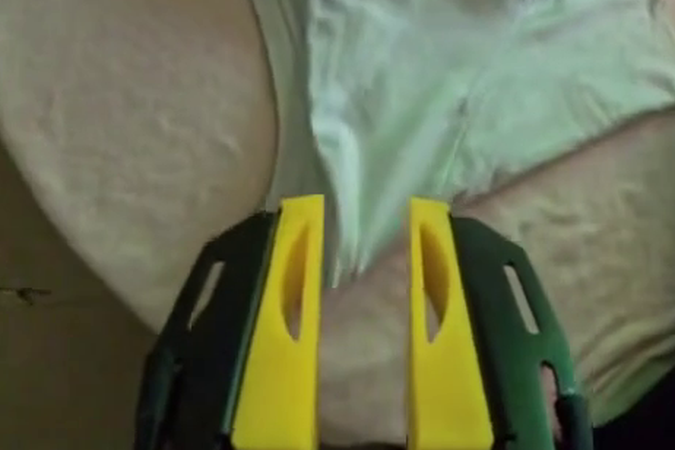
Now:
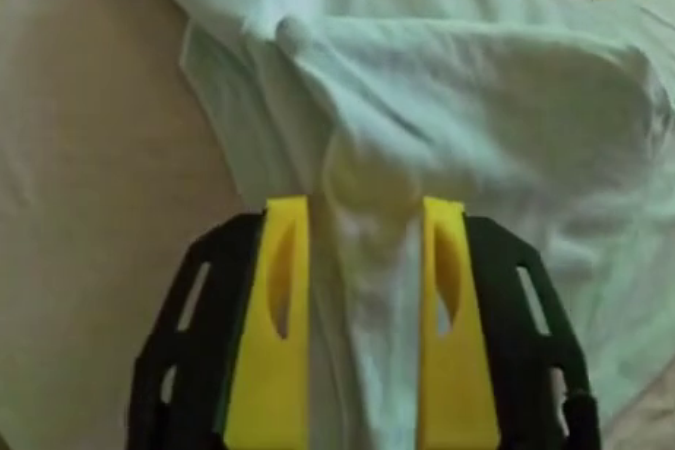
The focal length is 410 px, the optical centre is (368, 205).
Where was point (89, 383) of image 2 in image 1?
[116, 102]
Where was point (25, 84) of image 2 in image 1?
out of view
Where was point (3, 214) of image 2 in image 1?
out of view
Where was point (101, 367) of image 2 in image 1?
[129, 90]
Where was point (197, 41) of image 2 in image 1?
out of view
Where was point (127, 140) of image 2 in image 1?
out of view
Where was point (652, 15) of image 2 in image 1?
out of view
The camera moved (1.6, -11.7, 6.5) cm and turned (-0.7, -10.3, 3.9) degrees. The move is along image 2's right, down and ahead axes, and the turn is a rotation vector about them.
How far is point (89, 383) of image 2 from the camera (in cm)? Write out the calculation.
In image 1: (116, 102)
Lens distortion: too large to triangulate
Estimated depth ≈ 13.3 cm
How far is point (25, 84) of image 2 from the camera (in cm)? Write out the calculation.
In image 1: out of view, so can't triangulate
Estimated depth ≈ 15.0 cm
